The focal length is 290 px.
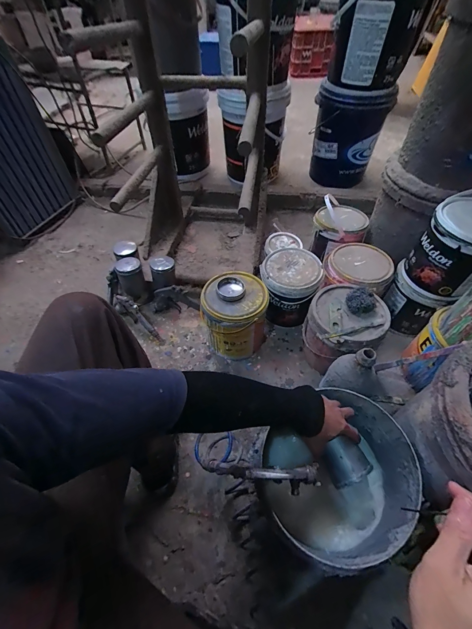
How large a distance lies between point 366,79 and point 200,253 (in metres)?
0.911

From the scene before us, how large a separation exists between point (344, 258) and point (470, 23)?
52.0cm

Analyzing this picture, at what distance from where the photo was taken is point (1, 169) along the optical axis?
3.940 ft

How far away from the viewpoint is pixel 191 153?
1.460 m

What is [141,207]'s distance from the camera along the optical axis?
1.393 m

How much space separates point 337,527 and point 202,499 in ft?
1.010

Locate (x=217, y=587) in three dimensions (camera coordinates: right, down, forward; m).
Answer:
(-0.038, 0.562, 0.594)

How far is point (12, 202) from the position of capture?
4.228 feet

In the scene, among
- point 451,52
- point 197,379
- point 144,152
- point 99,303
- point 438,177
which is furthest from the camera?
point 144,152

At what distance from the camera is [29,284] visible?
1094 millimetres

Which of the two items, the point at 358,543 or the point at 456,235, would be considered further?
the point at 456,235

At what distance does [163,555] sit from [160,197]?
1084 millimetres

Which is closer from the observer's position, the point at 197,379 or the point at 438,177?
the point at 197,379

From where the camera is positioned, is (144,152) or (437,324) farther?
(144,152)

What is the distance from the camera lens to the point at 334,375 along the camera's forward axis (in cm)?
58.8

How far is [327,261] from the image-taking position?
0.884m

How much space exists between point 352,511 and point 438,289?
0.569 metres

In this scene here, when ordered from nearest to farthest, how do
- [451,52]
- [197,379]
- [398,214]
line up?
[197,379] → [451,52] → [398,214]

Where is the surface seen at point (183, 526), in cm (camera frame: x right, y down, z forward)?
(-11.8, 47.8, 65.2)

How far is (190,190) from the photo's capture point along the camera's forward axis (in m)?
1.425

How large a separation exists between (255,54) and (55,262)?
1.018 m

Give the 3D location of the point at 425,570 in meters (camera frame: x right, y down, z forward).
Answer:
(0.145, 0.196, 0.221)

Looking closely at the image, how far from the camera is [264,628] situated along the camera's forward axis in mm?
555
